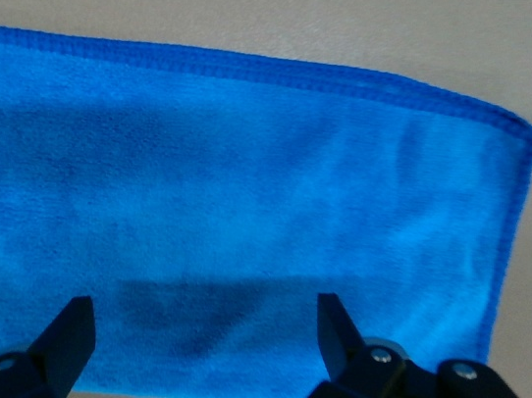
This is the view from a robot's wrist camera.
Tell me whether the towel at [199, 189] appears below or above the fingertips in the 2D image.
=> Above
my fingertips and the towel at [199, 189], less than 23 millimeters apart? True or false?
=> False
